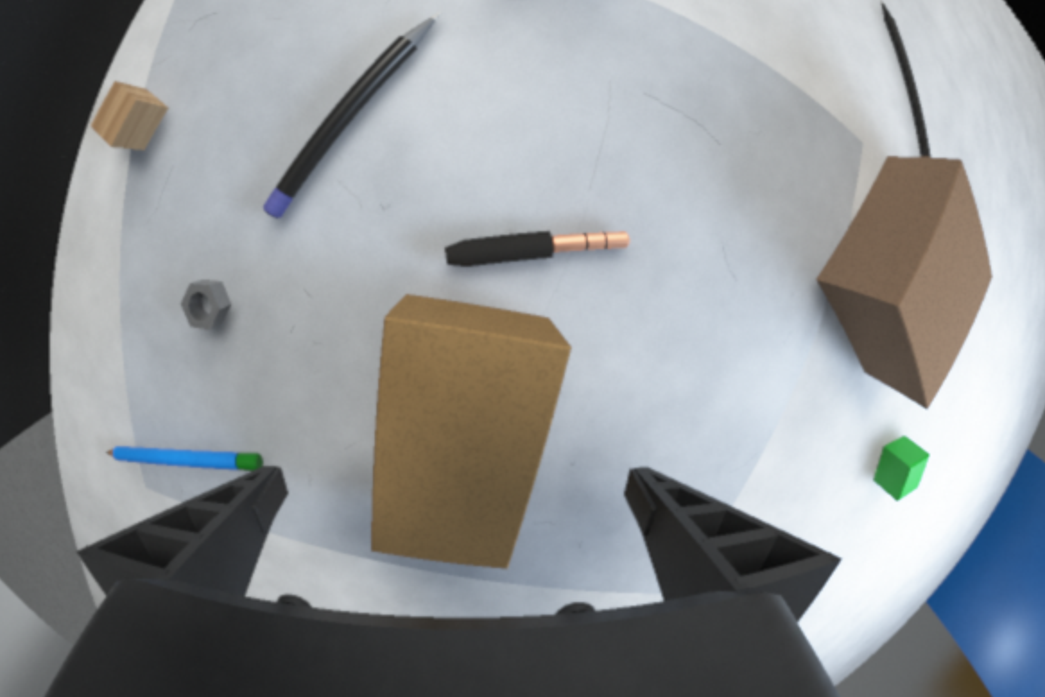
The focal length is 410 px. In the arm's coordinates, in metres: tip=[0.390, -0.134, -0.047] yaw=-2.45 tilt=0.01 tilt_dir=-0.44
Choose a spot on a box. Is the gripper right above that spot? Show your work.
Box: at (461, 427)
Where the gripper would land: (456, 429)
Offset right in the picture ≈ 0.002 m
Offset up in the picture ≈ 0.001 m
Picture right, in the arm's axes = (cos(yaw), sin(yaw)) = (cos(-2.45), sin(-2.45)) = (-0.770, -0.638)
Picture up, in the arm's axes = (-sin(yaw), cos(yaw)) = (0.638, -0.770)
Move = offset right * picture right + offset up * picture up = 0.002 * (-0.770, -0.638) + 0.001 * (0.638, -0.770) = (-0.001, -0.002) m
Goal = tip + move = (0.390, -0.134) + (-0.001, -0.002) = (0.389, -0.136) m
Length of the move = sqrt((-0.001)^2 + (-0.002)^2) = 0.002 m
Lined up (within 0.02 m)? 0.002 < 0.02, so yes
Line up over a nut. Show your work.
Nut: at (196, 303)
Where the gripper would land: (456, 429)
Offset right in the picture ≈ -0.116 m
Offset up in the picture ≈ 0.039 m
Picture right, in the arm's axes = (cos(yaw), sin(yaw)) = (cos(-2.45), sin(-2.45)) = (-0.770, -0.638)
Picture up, in the arm's axes = (-sin(yaw), cos(yaw)) = (0.638, -0.770)
Move = offset right * picture right + offset up * picture up = -0.116 * (-0.770, -0.638) + 0.039 * (0.638, -0.770) = (0.114, 0.044) m
Goal = tip + move = (0.390, -0.134) + (0.114, 0.044) = (0.504, -0.090) m
Length of the move = sqrt(0.114^2 + 0.044^2) = 0.122 m
Lined up before the move (within 0.02 m)? 0.122 >= 0.02, so no
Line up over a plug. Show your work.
Plug: at (527, 246)
Where the gripper would land: (456, 429)
Offset right in the picture ≈ 0.025 m
Offset up in the picture ≈ 0.055 m
Picture right, in the arm's axes = (cos(yaw), sin(yaw)) = (cos(-2.45), sin(-2.45)) = (-0.770, -0.638)
Picture up, in the arm's axes = (-sin(yaw), cos(yaw)) = (0.638, -0.770)
Move = offset right * picture right + offset up * picture up = 0.025 * (-0.770, -0.638) + 0.055 * (0.638, -0.770) = (0.016, -0.058) m
Goal = tip + move = (0.390, -0.134) + (0.016, -0.058) = (0.406, -0.192) m
Length of the move = sqrt(0.016^2 + (-0.058)^2) = 0.060 m
Lined up before the move (within 0.02 m)? 0.060 >= 0.02, so no
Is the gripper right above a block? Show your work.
Block: at (129, 117)
Where the gripper would land: (456, 429)
Offset right in the picture ≈ -0.136 m
Offset up in the picture ≈ 0.127 m
Picture right, in the arm's axes = (cos(yaw), sin(yaw)) = (cos(-2.45), sin(-2.45)) = (-0.770, -0.638)
Picture up, in the arm's axes = (-sin(yaw), cos(yaw)) = (0.638, -0.770)
Move = offset right * picture right + offset up * picture up = -0.136 * (-0.770, -0.638) + 0.127 * (0.638, -0.770) = (0.186, -0.011) m
Goal = tip + move = (0.390, -0.134) + (0.186, -0.011) = (0.576, -0.145) m
Length of the move = sqrt(0.186^2 + (-0.011)^2) = 0.186 m
Lined up (within 0.02 m)? 0.186 >= 0.02, so no
